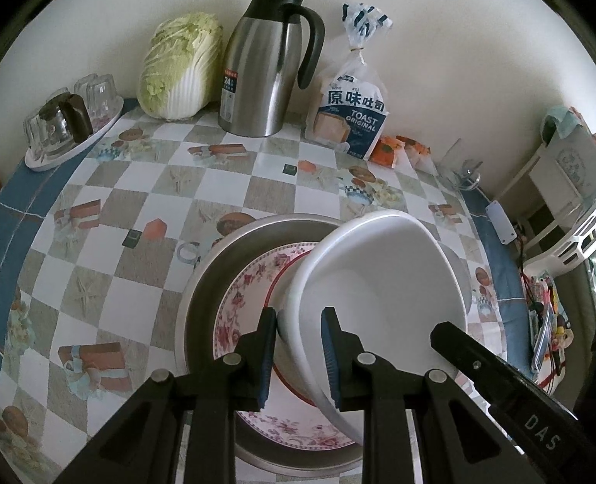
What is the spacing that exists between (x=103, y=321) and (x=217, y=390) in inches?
8.59

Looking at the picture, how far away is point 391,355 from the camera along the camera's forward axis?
14.8cm

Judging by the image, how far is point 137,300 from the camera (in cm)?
20.2

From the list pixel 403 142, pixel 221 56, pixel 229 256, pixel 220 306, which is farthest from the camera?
pixel 403 142

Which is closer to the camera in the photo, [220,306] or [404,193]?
[220,306]

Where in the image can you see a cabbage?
[178,65]

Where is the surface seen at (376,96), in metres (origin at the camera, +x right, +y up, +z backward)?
(0.129, 0.242, -0.323)

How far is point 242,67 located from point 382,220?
0.337 m

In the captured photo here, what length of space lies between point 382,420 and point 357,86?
1.339ft

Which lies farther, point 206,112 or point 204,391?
point 206,112

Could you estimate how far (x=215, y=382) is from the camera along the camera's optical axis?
63 millimetres

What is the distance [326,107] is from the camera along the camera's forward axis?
353 millimetres

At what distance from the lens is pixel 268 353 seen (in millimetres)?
83

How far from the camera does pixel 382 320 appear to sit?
0.152 metres

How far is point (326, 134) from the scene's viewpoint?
1.311 feet

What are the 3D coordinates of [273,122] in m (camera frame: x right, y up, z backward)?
(-0.044, 0.215, -0.387)

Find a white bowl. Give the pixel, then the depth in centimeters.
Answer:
[379, 281], 14.9 centimeters

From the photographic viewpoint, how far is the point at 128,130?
330 millimetres

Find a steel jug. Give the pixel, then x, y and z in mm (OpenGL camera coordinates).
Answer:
(266, 65), at (-47, 275, -291)

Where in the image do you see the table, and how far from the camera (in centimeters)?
[104, 281], 19.8 centimeters

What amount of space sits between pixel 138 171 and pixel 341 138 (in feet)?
1.134
